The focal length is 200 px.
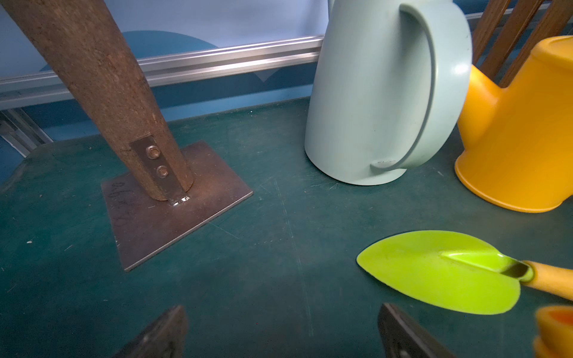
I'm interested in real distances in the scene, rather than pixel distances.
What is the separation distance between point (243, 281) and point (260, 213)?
0.211 ft

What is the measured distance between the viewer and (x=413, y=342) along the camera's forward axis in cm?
6.6

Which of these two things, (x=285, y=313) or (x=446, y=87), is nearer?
(x=446, y=87)

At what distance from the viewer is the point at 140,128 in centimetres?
15.8

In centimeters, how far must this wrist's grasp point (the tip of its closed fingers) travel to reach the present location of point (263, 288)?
7.3

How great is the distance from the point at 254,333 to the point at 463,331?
14.4 centimetres

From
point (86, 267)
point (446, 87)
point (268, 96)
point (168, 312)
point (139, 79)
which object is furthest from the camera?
point (268, 96)

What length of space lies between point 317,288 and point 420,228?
4.48 inches

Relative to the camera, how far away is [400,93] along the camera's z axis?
0.519ft

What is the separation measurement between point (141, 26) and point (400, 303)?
434mm

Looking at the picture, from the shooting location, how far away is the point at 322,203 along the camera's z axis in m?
0.212

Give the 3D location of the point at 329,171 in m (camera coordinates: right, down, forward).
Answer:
(0.052, -0.016, 0.229)

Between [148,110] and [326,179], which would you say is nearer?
[148,110]

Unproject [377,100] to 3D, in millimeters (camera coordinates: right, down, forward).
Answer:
(78, -67, 166)

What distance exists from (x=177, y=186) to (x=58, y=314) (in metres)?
0.125

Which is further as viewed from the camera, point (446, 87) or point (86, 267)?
point (86, 267)

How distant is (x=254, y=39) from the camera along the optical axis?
327mm

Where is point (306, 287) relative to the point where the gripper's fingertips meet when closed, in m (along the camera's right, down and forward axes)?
(0.018, 0.025, 0.065)

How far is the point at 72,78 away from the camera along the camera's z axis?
0.124 m

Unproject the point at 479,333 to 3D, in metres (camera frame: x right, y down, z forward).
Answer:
(0.133, 0.093, 0.135)

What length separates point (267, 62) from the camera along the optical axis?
0.319 meters

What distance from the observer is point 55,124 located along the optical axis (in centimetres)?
30.8

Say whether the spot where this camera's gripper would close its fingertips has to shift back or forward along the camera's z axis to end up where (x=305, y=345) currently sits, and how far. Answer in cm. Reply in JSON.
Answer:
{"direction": "forward", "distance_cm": 4.1}

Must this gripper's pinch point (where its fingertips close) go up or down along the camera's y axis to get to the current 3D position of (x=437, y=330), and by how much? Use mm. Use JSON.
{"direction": "down", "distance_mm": 42}

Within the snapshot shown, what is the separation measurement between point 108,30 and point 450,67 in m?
0.209

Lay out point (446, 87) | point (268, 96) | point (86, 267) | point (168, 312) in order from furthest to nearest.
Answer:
point (268, 96)
point (86, 267)
point (446, 87)
point (168, 312)

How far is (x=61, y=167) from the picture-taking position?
0.889ft
